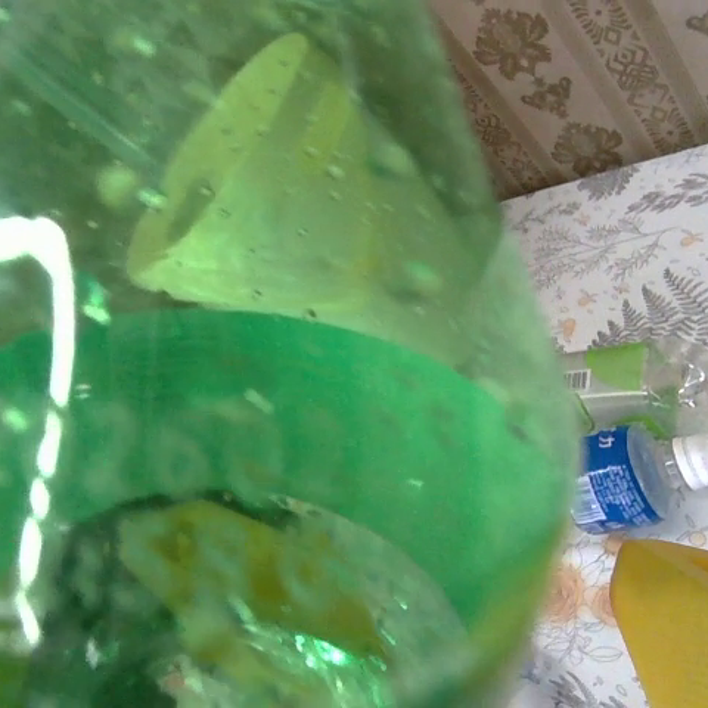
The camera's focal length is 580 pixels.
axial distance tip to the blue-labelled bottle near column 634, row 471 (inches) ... 8.1
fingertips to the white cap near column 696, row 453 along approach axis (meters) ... 0.204
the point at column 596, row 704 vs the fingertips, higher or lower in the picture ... lower
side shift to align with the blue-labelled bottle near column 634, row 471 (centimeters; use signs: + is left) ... -18.7
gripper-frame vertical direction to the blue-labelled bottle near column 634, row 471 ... down
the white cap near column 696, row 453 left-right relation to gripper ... right
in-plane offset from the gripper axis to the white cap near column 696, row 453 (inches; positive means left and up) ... -8.6, -4.8
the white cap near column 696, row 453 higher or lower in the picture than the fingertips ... higher
